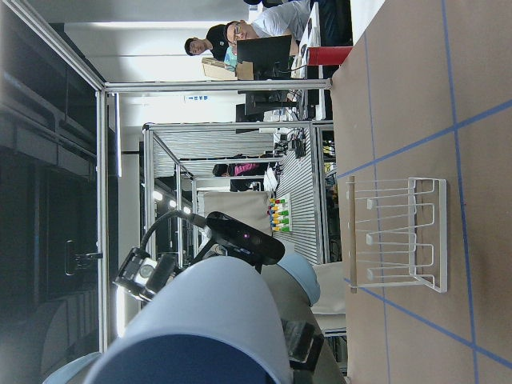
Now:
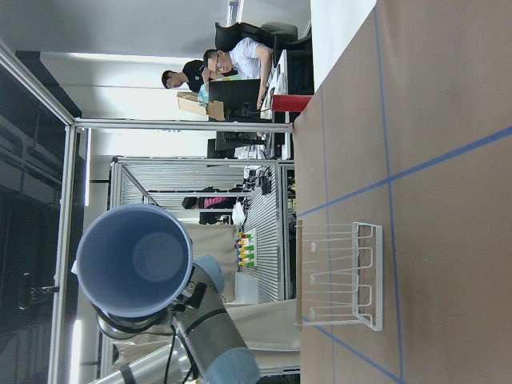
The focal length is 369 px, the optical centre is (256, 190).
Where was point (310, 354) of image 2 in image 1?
[357, 317]
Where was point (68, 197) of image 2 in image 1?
[103, 166]
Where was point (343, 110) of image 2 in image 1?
[395, 54]
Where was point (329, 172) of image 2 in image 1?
[377, 126]
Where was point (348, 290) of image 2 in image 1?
[404, 250]
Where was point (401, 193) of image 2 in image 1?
[472, 140]
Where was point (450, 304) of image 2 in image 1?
out of view
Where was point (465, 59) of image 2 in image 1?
out of view
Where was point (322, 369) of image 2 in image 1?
[371, 331]
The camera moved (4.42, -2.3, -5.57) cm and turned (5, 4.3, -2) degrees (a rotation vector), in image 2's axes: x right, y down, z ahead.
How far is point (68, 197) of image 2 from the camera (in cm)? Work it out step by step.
Match in image 1: (103, 166)
Lens distortion: small
Corrected for the turn = (103, 166) rotated by (-5, -4.3, 2) degrees = (70, 192)
Parallax in y = 192 - 197 = -5 px, too small to triangulate
Depth by eye ≈ 137.1 cm
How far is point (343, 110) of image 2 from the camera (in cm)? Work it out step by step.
Match in image 1: (395, 54)
Lens distortion: small
Corrected for the turn = (395, 54) rotated by (-5, -4.3, 2) degrees = (365, 97)
Parallax in x = 365 - 343 = 22 px
Pixels from centre = 365 - 256 = 109 px
Depth = (focal length × move right - pixels from centre × move ahead) / parallax = (369 × 4.42 - 109 × (-5.57)) / 22 = (1630.98 - (-607.13)) / 22 = 2238.11 / 22 = 101.7 cm
